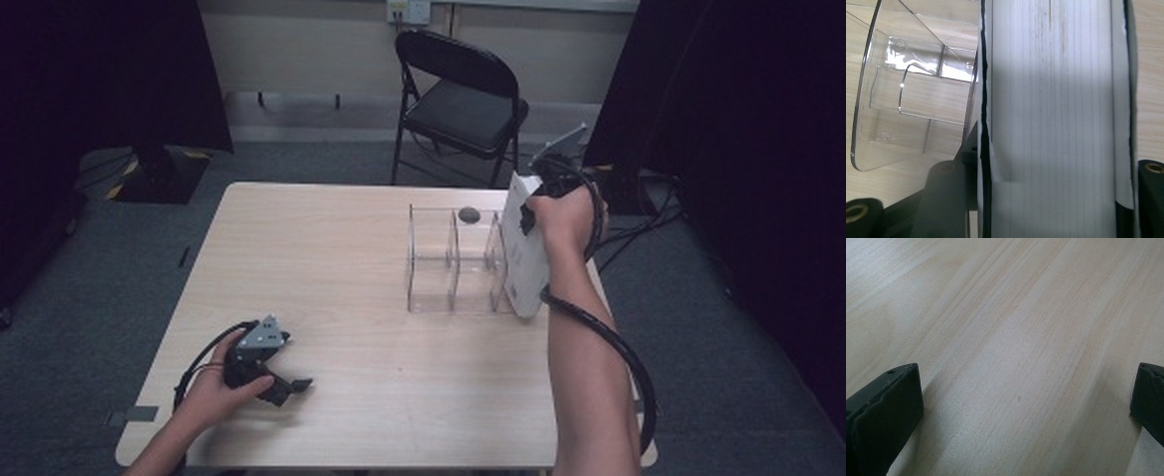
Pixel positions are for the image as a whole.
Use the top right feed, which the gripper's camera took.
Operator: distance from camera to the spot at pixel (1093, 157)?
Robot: about 6.5 centimeters
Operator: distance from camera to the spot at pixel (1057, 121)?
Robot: about 6.6 centimeters
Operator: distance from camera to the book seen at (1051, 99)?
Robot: about 6.6 centimeters
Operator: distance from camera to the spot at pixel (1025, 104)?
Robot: about 6.7 centimeters
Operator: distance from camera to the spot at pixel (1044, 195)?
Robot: about 6.7 centimeters
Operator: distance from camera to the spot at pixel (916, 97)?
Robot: about 28.7 centimeters
